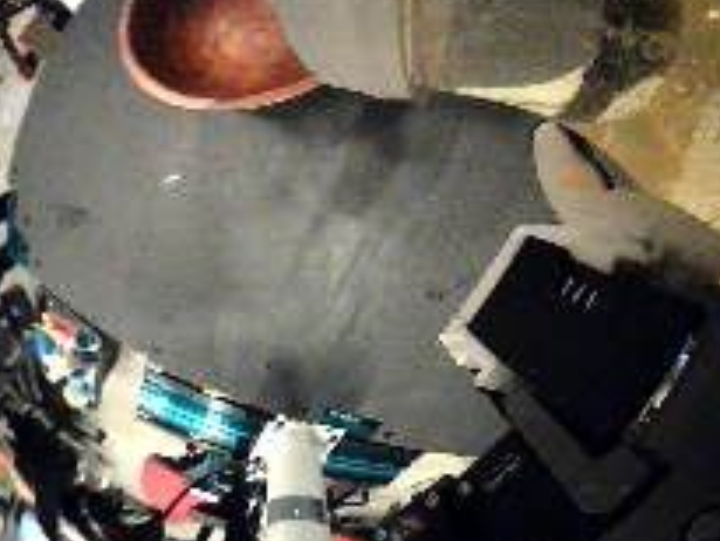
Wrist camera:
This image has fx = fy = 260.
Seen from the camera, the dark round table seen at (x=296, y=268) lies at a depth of 0.268 m.
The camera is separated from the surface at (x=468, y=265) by 0.284 m.
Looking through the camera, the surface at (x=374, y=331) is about 0.295 m away.
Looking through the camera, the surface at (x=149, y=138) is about 0.216 m away.
